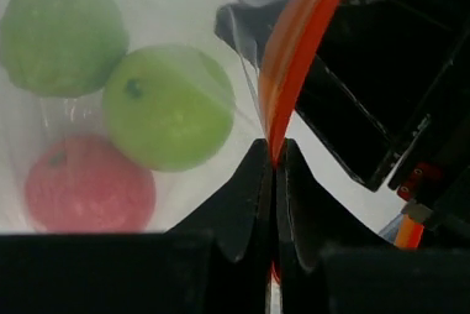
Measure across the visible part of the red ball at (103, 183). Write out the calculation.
Real size ≈ 8.9 cm
Opposite edges: (26, 183), (153, 183)
Size in pixels = 153 − 26 = 127 px
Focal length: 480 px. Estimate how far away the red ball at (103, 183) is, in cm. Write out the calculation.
Distance from the camera = focal length × real size ÷ size in pixels = 480 × 8.9 ÷ 127 = 33.6 cm
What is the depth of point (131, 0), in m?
0.38
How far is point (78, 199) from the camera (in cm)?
34.6
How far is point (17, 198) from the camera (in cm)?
33.3
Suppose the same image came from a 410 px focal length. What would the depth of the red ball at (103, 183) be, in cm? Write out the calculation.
Distance from the camera = focal length × real size ÷ size in pixels = 410 × 8.9 ÷ 127 = 28.7 cm
